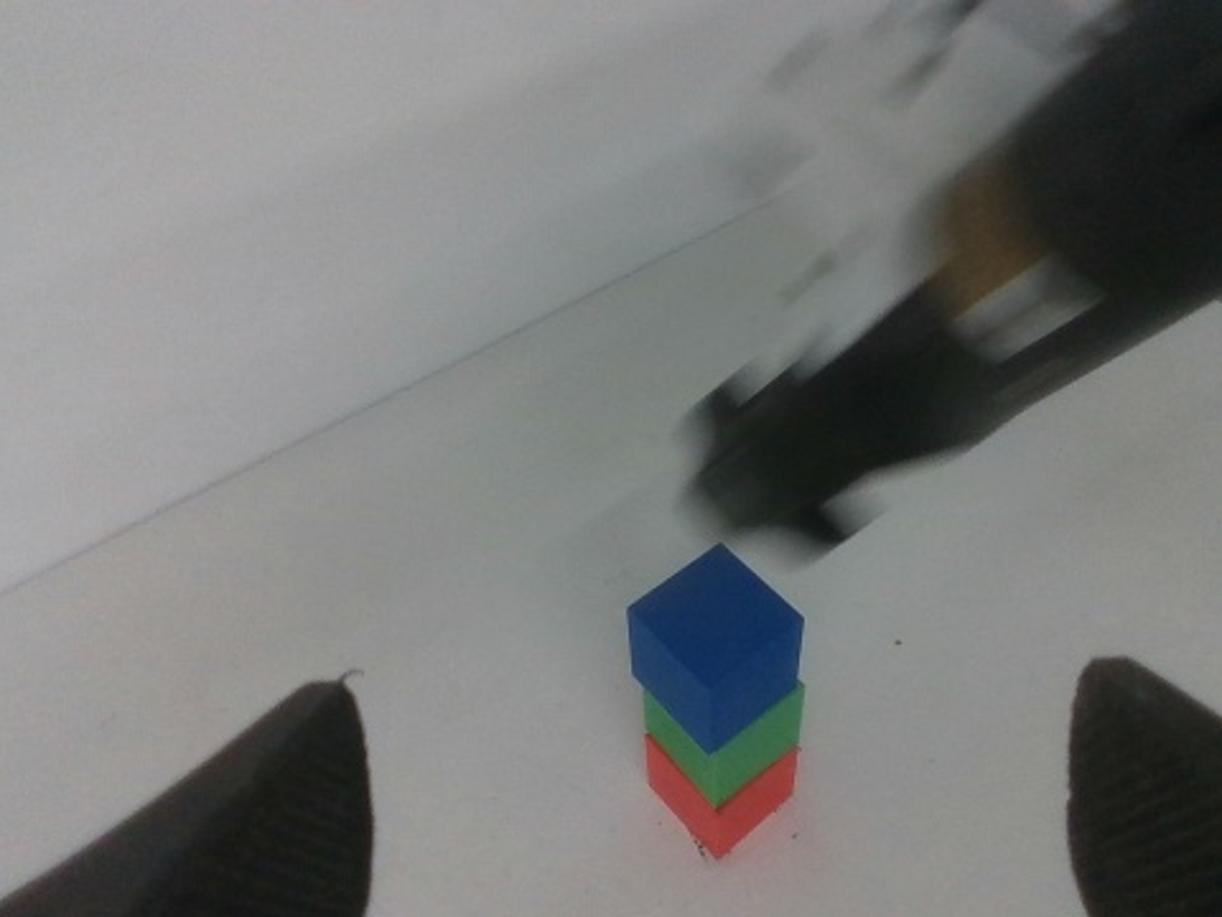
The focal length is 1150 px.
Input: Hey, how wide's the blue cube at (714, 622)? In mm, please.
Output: Approximately 64mm.
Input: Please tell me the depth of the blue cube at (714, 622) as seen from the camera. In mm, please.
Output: 445mm.
